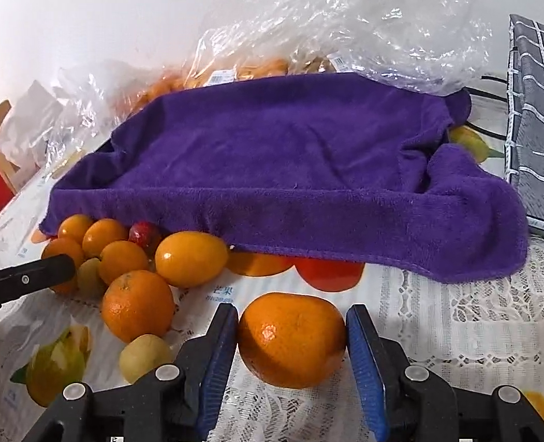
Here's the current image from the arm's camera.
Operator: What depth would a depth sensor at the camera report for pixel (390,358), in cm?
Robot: Approx. 8.1 centimetres
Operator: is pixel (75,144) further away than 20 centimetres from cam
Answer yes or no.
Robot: Yes
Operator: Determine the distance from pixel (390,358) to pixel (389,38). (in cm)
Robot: Approx. 33.3 centimetres
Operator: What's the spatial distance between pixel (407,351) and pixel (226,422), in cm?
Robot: Approx. 8.5 centimetres
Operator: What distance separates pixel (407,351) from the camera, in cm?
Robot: Approx. 12.3 centimetres
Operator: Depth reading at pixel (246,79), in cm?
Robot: Approx. 34.5 centimetres
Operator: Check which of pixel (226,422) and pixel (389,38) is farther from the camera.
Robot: Pixel (389,38)
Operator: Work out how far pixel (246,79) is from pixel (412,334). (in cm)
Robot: Approx. 32.0 centimetres
